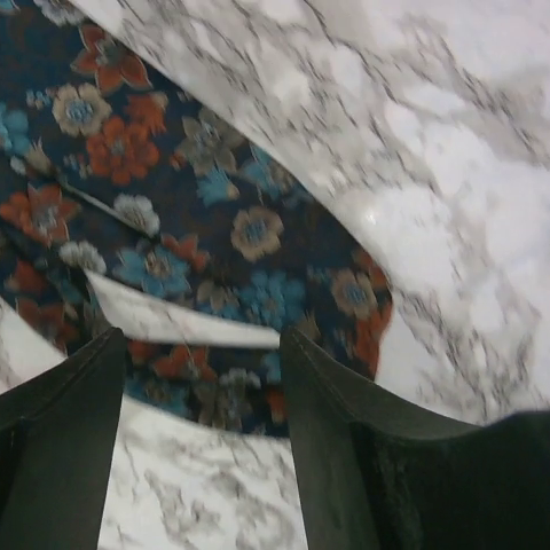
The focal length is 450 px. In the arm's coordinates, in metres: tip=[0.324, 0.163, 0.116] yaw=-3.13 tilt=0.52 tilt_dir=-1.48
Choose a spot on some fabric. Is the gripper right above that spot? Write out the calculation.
Fabric: at (62, 160)
Going straight down, the gripper lands at: (215, 255)
Error right in the picture: about -0.071 m
Error up in the picture: about 0.049 m
Picture right, in the arm's axes = (cos(yaw), sin(yaw)) = (cos(-3.13), sin(-3.13)) = (-1.000, -0.012)
Picture up, in the arm's axes = (-sin(yaw), cos(yaw)) = (0.012, -1.000)
Move = error right * picture right + error up * picture up = -0.071 * (-1.000, -0.012) + 0.049 * (0.012, -1.000) = (0.072, -0.048) m
Target = tip + move = (0.324, 0.163) + (0.072, -0.048) = (0.396, 0.115) m
Length of the move = sqrt(0.072^2 + (-0.048)^2) = 0.087 m
Lined up (within 0.02 m)? 0.087 >= 0.02, so no
